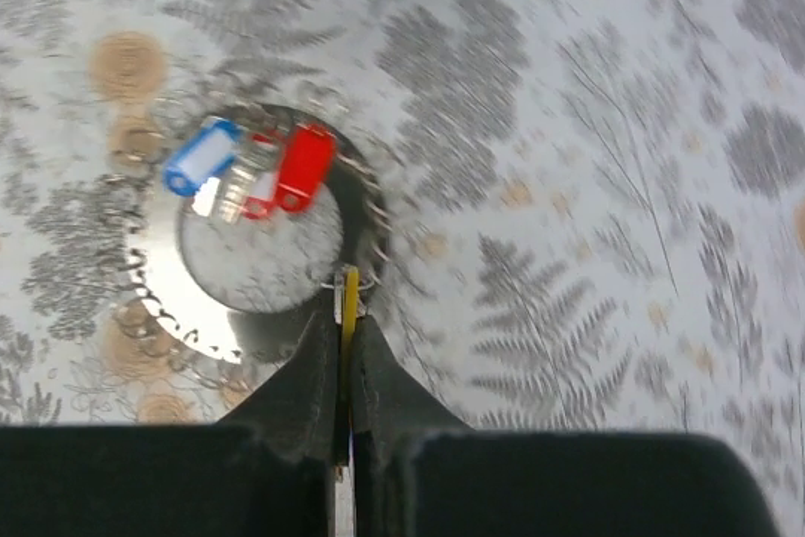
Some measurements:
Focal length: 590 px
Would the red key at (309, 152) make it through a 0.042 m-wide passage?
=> yes
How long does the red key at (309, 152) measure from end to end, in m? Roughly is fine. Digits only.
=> 0.05
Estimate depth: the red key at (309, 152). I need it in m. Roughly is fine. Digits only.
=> 0.31
